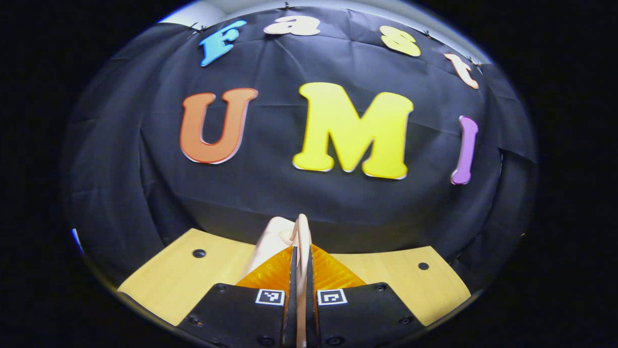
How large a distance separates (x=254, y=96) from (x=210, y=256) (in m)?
0.584

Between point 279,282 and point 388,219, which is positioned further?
point 388,219

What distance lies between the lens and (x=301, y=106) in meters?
0.392

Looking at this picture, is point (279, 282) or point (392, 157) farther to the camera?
point (392, 157)

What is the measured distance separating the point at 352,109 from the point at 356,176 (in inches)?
8.11

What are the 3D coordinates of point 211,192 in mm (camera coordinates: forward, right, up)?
(457, -327, -68)

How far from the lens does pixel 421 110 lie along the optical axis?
37.0 centimetres

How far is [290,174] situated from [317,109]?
0.213 m

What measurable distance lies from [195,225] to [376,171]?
695 millimetres

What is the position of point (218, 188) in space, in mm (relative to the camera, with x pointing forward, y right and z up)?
(453, -293, -51)

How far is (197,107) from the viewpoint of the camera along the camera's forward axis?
15.61 inches

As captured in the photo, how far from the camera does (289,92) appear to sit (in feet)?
1.264

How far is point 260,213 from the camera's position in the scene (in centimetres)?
46.1

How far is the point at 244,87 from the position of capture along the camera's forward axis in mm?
384

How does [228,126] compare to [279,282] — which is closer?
[279,282]

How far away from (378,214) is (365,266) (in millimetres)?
215

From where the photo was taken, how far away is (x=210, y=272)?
0.311 metres

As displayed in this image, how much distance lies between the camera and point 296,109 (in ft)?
1.295

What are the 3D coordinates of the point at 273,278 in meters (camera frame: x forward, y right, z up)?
(0.070, -0.020, -0.067)

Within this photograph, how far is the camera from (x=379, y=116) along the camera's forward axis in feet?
1.258

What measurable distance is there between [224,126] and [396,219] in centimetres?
63.7
